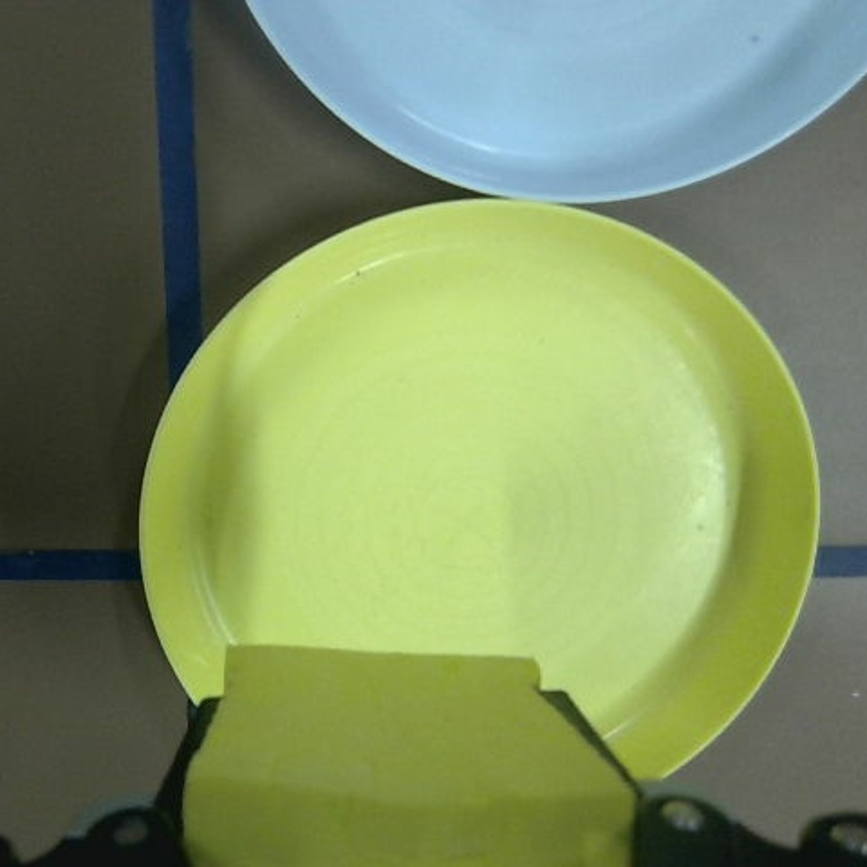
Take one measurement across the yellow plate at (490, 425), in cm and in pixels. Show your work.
Real size ≈ 20.1 cm
Opposite edges: (165, 415), (816, 529)
Apparent size = sqrt((816 - 165)^2 + (529 - 415)^2) = 661 px
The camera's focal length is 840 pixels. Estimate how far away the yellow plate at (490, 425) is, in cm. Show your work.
Depth = focal length * real size / apparent size = 840 * 20.1 / 661 = 25.5 cm
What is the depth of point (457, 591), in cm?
26.9
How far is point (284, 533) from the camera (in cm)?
26.4
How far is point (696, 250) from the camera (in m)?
0.250
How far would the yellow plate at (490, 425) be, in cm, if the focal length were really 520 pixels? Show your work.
Depth = focal length * real size / apparent size = 520 * 20.1 / 661 = 15.8 cm
